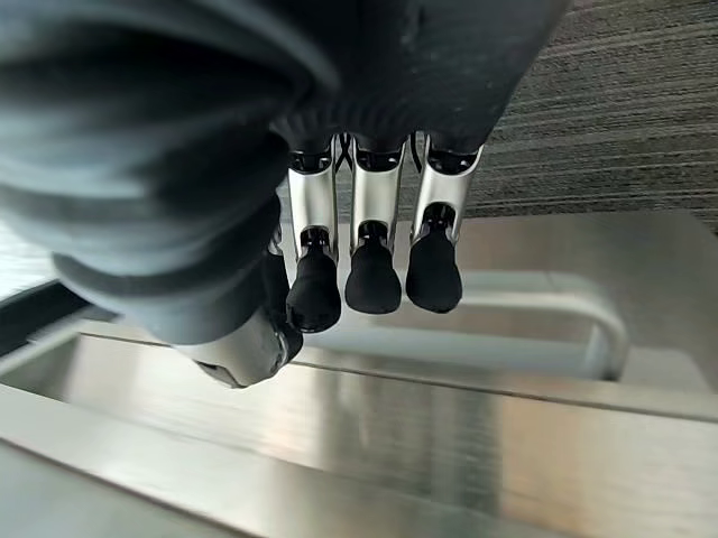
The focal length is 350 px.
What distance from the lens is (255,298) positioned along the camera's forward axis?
0.08m

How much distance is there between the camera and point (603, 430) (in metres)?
0.09

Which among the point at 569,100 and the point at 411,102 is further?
the point at 569,100

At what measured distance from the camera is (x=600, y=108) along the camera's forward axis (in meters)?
0.48

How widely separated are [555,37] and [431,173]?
1.690ft

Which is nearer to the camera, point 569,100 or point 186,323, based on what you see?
point 186,323

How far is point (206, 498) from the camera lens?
11.9 cm

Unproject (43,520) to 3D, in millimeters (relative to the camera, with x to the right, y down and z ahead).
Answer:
(-121, 95, 143)

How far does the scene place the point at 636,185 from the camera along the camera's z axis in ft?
1.69

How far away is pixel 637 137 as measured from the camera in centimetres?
48.7

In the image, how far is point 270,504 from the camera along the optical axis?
110mm

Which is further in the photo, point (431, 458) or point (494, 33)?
point (431, 458)

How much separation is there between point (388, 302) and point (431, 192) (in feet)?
0.14

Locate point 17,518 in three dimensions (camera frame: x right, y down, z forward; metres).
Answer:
(-0.137, 0.098, 0.147)

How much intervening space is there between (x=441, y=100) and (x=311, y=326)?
7.2 cm

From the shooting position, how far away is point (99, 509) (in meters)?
0.12

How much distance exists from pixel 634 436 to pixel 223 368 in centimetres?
10.5
